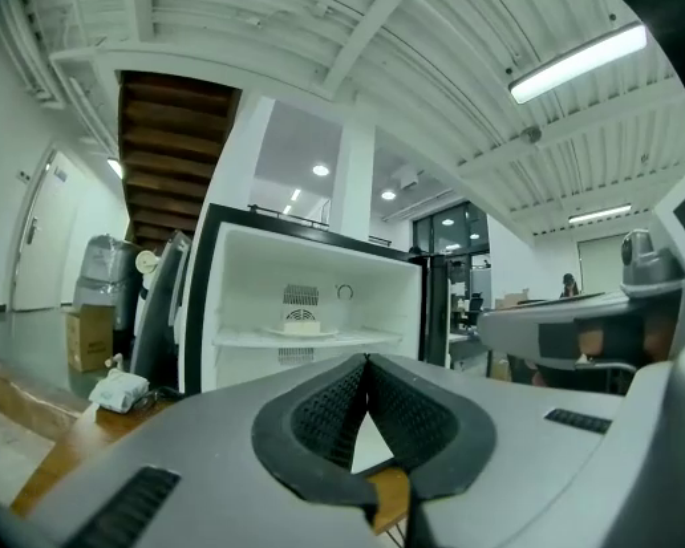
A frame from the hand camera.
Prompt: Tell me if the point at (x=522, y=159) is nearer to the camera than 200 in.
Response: yes

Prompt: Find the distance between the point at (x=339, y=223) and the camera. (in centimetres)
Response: roughly 142.3 cm

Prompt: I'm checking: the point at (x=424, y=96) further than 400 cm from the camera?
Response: no

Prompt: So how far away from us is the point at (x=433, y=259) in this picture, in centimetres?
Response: roughly 46.7 cm

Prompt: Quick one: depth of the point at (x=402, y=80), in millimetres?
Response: roughly 1432 mm

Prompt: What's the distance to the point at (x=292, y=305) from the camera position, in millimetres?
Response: roughly 537 mm

